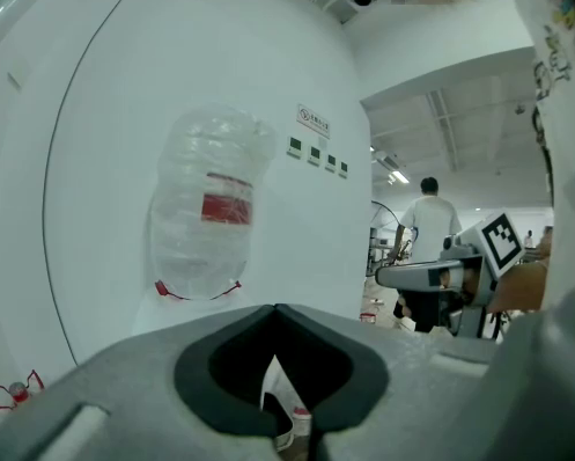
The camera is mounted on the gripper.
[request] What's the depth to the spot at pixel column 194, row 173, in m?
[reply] Depth: 0.310m.
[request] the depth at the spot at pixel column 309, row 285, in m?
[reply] Maybe 0.894m.
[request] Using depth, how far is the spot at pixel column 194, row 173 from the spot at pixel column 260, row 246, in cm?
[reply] It comes to 43.9cm.
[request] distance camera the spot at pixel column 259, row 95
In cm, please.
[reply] The camera is 64.8cm from the spot at pixel column 259, row 95.
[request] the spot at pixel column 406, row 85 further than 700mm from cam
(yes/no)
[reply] yes
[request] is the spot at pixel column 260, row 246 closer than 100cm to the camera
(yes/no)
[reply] yes
